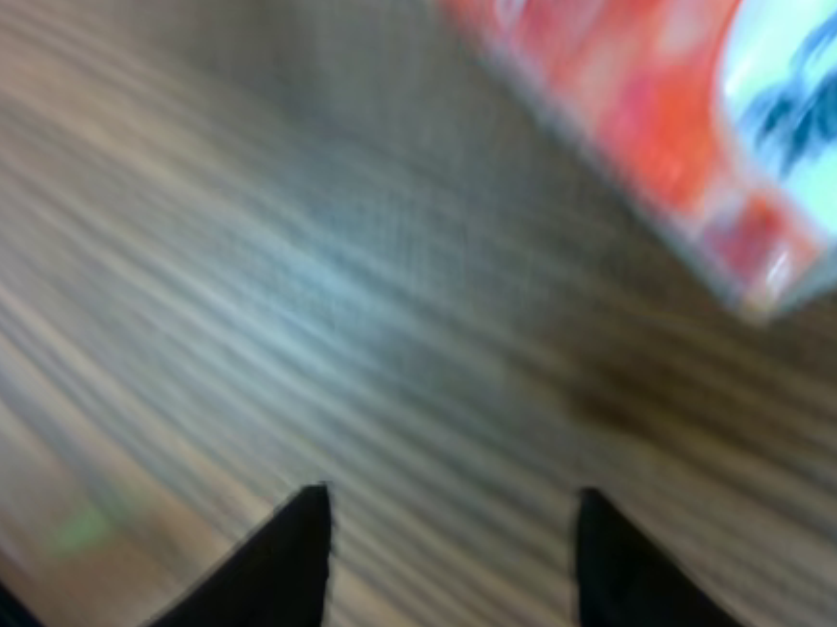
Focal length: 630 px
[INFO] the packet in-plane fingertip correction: right 0.030 meters, up 0.065 meters
